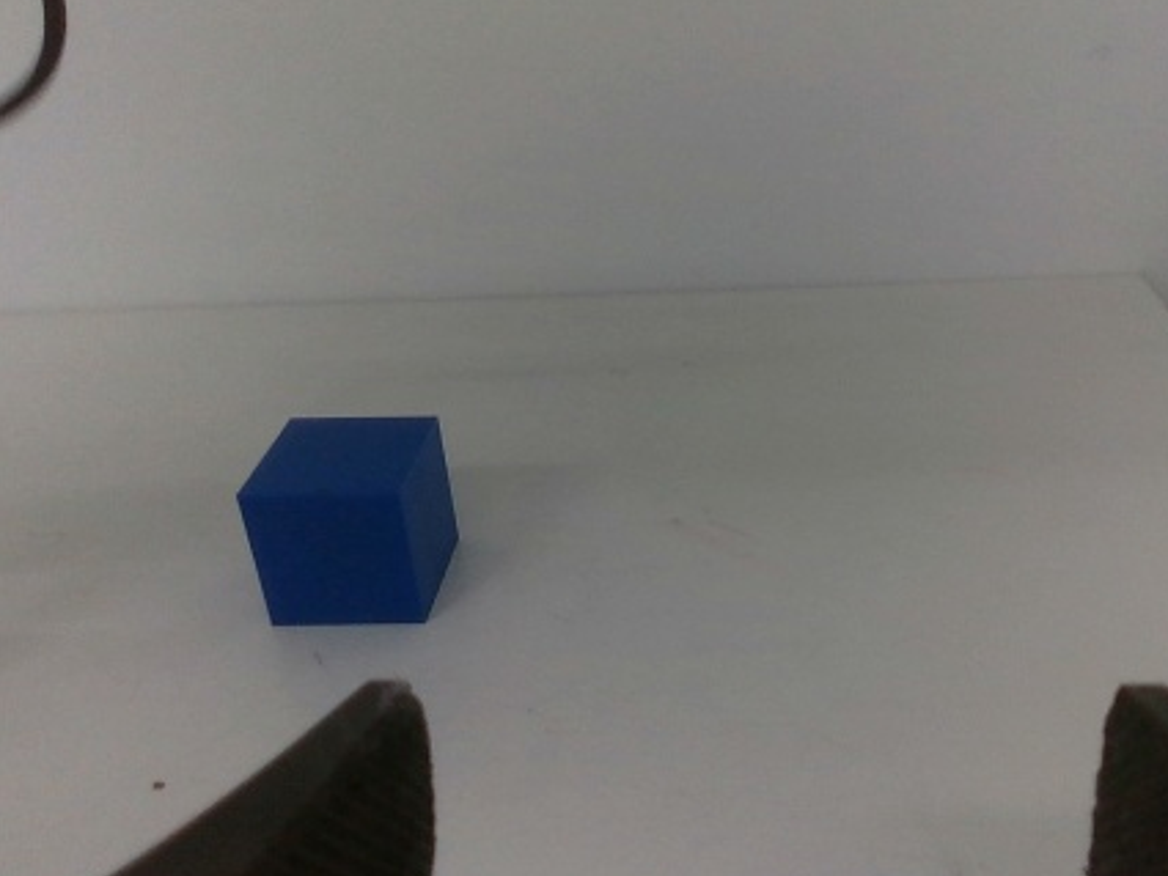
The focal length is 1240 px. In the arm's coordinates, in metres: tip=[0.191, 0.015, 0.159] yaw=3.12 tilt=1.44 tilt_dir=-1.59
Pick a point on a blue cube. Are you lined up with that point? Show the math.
Blue cube: pixel (350, 523)
Going straight down, the gripper lands: below the image
Offset right in the image: about -0.120 m
Offset up in the image: about 0.241 m
Image right, in the arm's axes = (cos(yaw), sin(yaw)) = (cos(3.12), sin(3.12)) = (-1.000, 0.022)
Image up, in the arm's axes = (-sin(yaw), cos(yaw)) = (-0.022, -1.000)
Move = offset right * image right + offset up * image up = -0.120 * (-1.000, 0.022) + 0.241 * (-0.022, -1.000) = (0.115, -0.244) m
New position = tip + move = (0.191, 0.015) + (0.115, -0.244) = (0.306, -0.229) m
Distance to move = sqrt(0.115^2 + (-0.244)^2) = 0.270 m
Lined up (within 0.02 m)? 0.270 >= 0.02, so no
